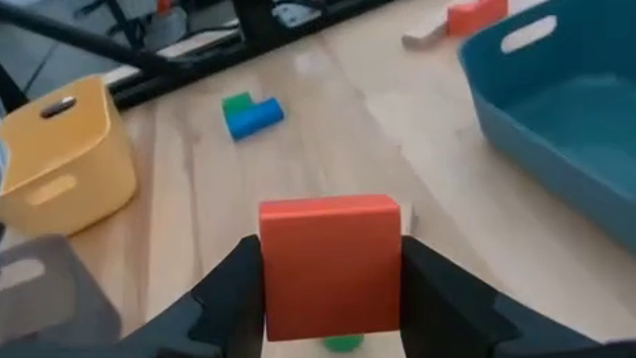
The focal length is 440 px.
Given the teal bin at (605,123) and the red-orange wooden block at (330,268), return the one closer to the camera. the red-orange wooden block
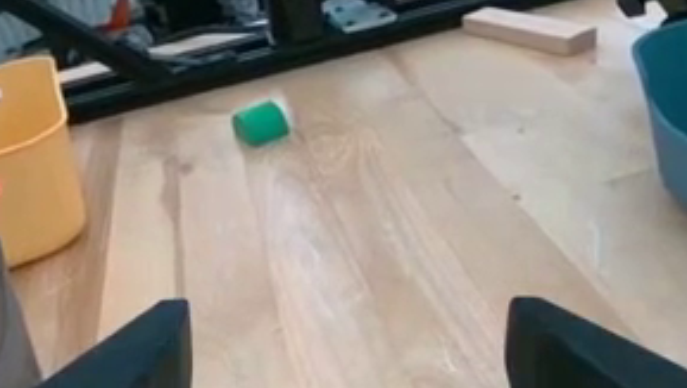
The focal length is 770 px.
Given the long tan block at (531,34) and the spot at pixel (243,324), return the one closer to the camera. the spot at pixel (243,324)
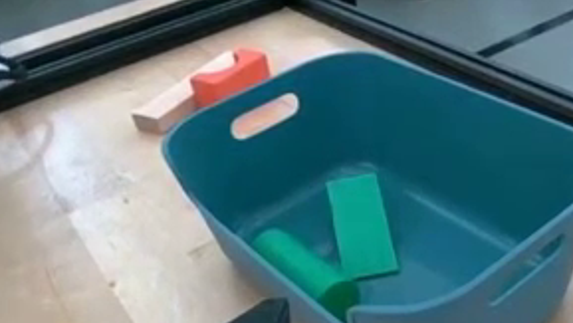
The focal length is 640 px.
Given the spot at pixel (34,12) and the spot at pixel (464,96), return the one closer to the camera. the spot at pixel (464,96)
